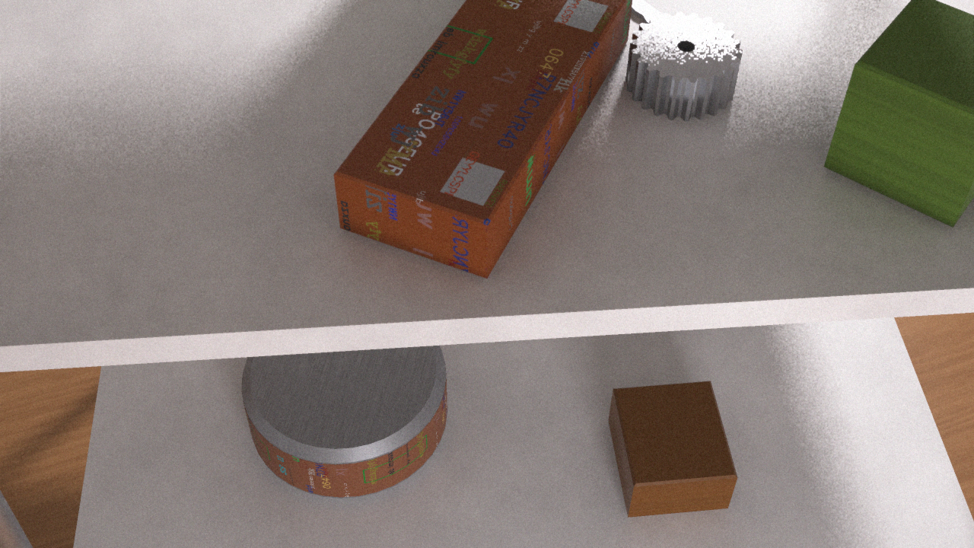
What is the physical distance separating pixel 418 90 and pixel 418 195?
45mm

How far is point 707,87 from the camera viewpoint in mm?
384

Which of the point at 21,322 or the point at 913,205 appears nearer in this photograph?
the point at 21,322

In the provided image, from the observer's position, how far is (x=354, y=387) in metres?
0.49

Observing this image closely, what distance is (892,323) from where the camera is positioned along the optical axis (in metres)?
0.56

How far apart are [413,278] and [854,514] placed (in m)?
0.25

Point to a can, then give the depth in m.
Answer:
(346, 416), 0.485 m

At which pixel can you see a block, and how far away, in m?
[671,449], 0.487 m

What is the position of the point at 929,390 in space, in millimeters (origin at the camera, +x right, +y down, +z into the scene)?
(282, 74, 767)

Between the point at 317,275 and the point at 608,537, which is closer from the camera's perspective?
the point at 317,275

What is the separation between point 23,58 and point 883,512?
375mm

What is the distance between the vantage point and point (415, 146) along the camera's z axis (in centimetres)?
35.0

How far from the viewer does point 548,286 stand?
0.35 meters

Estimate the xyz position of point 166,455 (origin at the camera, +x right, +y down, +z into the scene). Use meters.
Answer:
(-0.136, 0.077, 0.513)

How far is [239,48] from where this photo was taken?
0.42m

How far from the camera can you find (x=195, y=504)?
498 millimetres

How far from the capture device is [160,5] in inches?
17.02

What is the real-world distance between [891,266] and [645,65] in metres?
0.10
